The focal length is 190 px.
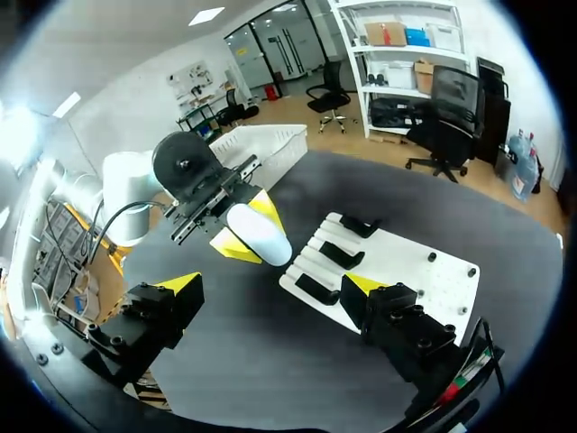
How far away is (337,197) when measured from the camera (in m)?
0.372

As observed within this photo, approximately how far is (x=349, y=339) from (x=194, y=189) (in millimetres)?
267

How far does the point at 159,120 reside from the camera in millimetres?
3207

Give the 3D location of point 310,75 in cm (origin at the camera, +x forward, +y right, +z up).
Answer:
(331.1, 70.2, 288.6)

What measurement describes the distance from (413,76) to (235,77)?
4.385 m

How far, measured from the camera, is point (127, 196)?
239 millimetres

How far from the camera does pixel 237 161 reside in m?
0.665

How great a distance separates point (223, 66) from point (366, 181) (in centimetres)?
504.7

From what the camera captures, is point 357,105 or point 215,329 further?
point 357,105

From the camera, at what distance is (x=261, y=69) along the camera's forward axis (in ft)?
12.135

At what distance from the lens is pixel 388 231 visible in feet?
0.911

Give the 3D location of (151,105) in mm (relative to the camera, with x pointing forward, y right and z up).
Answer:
(2952, -2678, 2234)

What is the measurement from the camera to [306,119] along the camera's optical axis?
2.648 m

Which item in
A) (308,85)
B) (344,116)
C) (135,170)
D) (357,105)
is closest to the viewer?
(135,170)

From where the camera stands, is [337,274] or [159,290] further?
[337,274]

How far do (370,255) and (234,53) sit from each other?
5427 mm

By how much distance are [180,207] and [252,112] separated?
4067 mm

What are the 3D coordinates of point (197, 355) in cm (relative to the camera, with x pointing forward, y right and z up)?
(23.0, -13.4, -24.5)

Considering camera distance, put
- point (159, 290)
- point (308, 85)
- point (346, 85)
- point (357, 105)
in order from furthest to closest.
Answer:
point (308, 85), point (346, 85), point (357, 105), point (159, 290)

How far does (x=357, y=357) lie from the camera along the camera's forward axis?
0.556 feet

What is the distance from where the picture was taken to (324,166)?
1.500 feet

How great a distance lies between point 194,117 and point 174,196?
13.850 ft

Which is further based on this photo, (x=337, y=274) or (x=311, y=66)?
(x=311, y=66)
